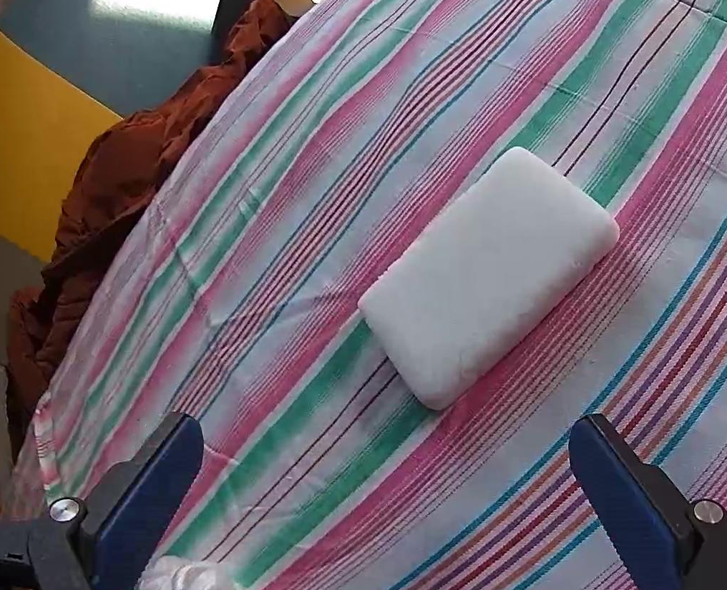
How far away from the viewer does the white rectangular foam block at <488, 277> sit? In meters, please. 0.155 m
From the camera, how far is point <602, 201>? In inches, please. 6.1 in
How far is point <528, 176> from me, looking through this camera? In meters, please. 0.156 m
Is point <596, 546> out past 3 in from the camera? yes
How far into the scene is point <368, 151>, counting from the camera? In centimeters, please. 23.9 cm
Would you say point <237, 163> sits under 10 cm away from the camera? no
